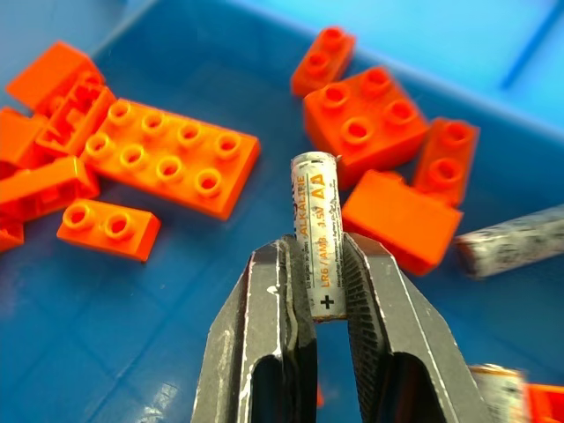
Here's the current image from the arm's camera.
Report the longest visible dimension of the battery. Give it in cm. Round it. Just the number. 4
